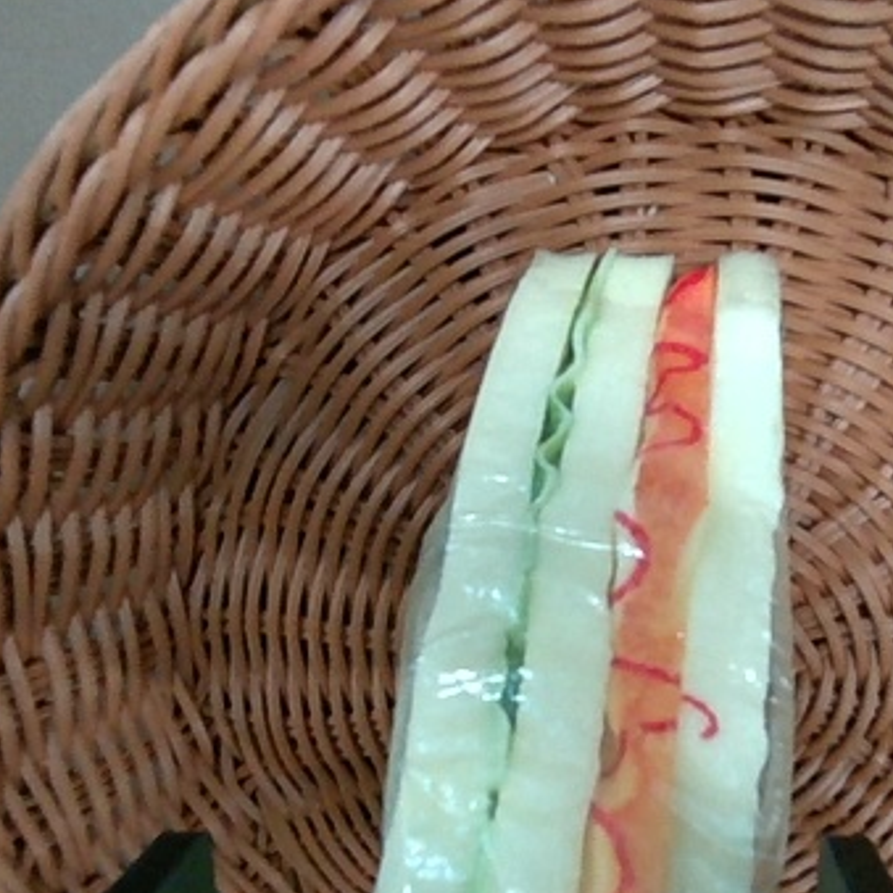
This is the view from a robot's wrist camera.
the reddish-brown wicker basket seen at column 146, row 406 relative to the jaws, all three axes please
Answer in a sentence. I'd say 7.6 centimetres to the left, 6.9 centimetres up and 4.7 centimetres forward.
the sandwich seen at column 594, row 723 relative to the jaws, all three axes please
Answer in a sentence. I'd say 1.1 centimetres to the right, 3.0 centimetres up and 2.1 centimetres back.
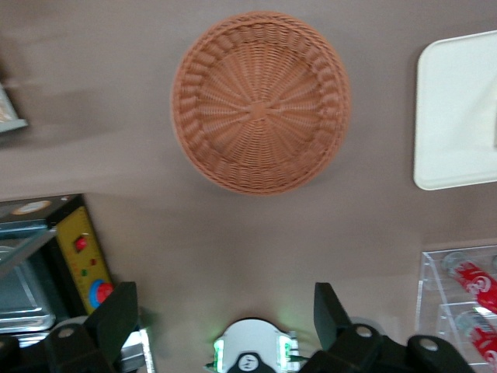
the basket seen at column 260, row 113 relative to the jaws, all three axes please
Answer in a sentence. I'd say 3.2 centimetres to the right, 12.4 centimetres up and 39.7 centimetres forward.
